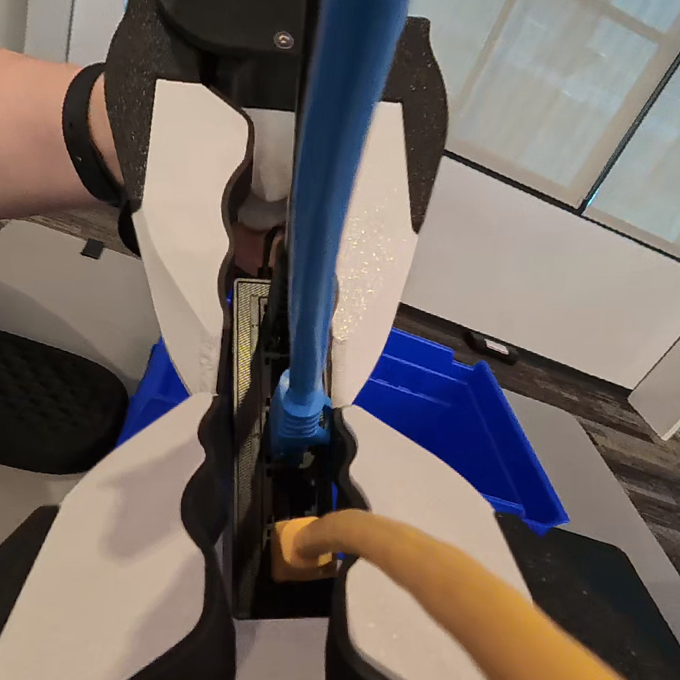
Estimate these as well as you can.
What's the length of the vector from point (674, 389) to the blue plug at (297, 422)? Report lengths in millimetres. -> From point (674, 389) to the blue plug at (297, 422) it is 3639 mm.
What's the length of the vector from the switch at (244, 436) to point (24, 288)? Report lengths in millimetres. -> From the switch at (244, 436) to point (24, 288) it is 495 mm.
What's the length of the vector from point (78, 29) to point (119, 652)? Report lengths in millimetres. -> From point (78, 29) to point (119, 652) it is 2938 mm.
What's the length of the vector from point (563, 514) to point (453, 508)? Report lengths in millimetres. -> From point (563, 514) to point (453, 508) it is 325 mm.
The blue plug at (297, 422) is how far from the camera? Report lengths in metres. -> The depth of the blue plug at (297, 422) is 0.111 m.
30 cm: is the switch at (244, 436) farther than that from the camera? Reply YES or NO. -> NO
